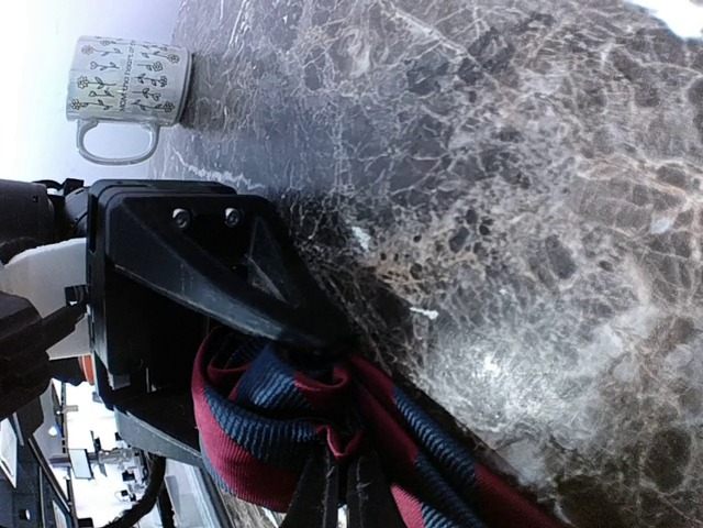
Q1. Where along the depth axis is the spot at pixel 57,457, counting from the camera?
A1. 251.8 cm

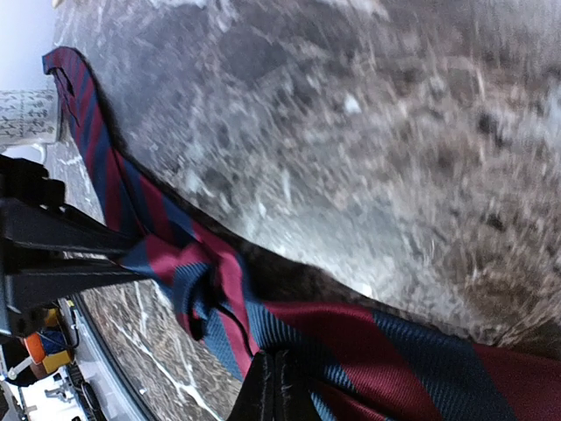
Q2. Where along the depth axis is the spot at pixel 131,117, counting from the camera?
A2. 16.5 cm

